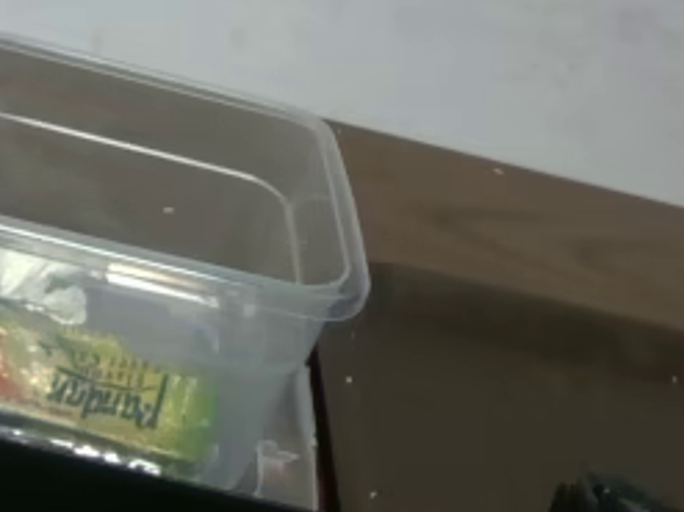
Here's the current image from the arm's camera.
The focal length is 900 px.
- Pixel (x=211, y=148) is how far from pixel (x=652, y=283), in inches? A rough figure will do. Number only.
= 13
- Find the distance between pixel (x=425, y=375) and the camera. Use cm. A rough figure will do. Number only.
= 42
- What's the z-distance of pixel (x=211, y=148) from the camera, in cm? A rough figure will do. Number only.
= 36
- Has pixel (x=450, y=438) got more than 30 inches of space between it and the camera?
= No
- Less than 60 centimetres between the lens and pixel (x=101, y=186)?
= Yes
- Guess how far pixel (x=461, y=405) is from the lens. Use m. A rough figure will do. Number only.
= 0.41
